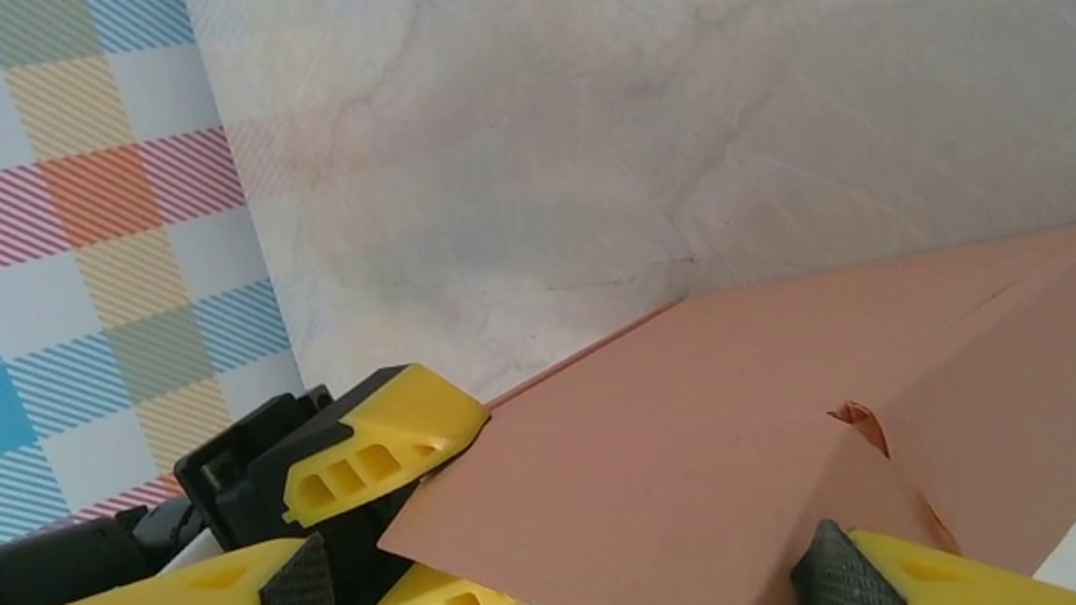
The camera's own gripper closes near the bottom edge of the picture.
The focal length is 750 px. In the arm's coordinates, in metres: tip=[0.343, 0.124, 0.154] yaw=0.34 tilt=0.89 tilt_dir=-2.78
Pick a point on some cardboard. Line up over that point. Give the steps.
Cardboard: at (948, 397)
Where the gripper would land: (761, 448)
Gap right in the picture ≈ 0.014 m
Gap up in the picture ≈ 0.004 m
Picture right, in the arm's axes = (cos(yaw), sin(yaw)) = (cos(0.34), sin(0.34)) = (0.943, 0.333)
Picture up, in the arm's axes = (-sin(yaw), cos(yaw)) = (-0.333, 0.943)
Move = gap right * picture right + gap up * picture up = 0.014 * (0.943, 0.333) + 0.004 * (-0.333, 0.943) = (0.012, 0.008) m
New position = tip + move = (0.343, 0.124) + (0.012, 0.008) = (0.355, 0.132) m
Length of the move = sqrt(0.012^2 + 0.008^2) = 0.014 m
Lined up before moving (within 0.02 m)? 0.014 < 0.02, so yes
